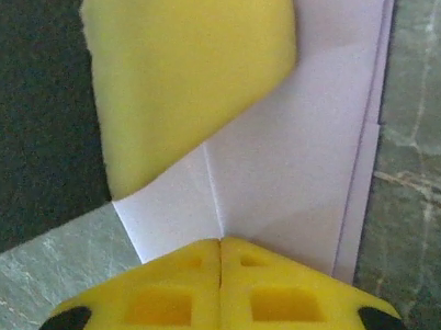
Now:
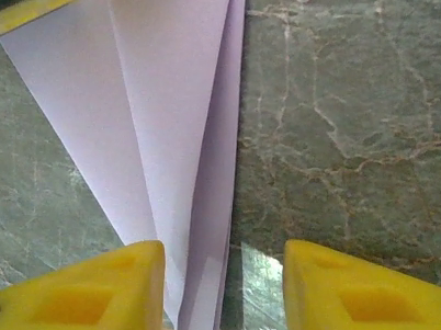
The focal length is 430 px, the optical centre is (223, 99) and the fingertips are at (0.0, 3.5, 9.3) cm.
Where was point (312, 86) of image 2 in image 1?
out of view
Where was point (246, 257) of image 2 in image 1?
out of view
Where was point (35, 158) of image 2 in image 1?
[111, 255]
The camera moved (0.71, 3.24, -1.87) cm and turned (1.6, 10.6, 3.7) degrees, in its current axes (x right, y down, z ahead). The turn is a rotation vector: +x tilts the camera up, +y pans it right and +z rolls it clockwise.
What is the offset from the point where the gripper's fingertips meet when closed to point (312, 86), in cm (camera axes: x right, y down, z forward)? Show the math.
In image 1: out of view, so can't triangulate
Depth ≈ 9.0 cm
Right of the camera = (x − centre x) × depth ÷ focal length = (312 − 223) × 9.0 ÷ 430 = 1.9 cm
Down from the camera = (y − centre y) × depth ÷ focal length = (86 − 99) × 9.0 ÷ 430 = -0.3 cm
Offset = (right, down, depth) − fingertips = (1.9, -0.3, 9.0) − (0.0, 3.5, 9.3) = (1.9, -3.8, -0.3) cm
Would closing now pinch that exact spot? no
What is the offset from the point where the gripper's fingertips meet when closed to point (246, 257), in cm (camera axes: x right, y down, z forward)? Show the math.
In image 1: out of view, so can't triangulate
Depth ≈ 10.3 cm
Right of the camera = (x − centre x) × depth ÷ focal length = (246 − 223) × 10.3 ÷ 430 = 0.6 cm
Down from the camera = (y − centre y) × depth ÷ focal length = (257 − 99) × 10.3 ÷ 430 = 3.8 cm
Offset = (right, down, depth) − fingertips = (0.6, 3.8, 10.3) − (0.0, 3.5, 9.3) = (0.6, 0.3, 1.0) cm
Would closing now pinch that exact spot? maybe
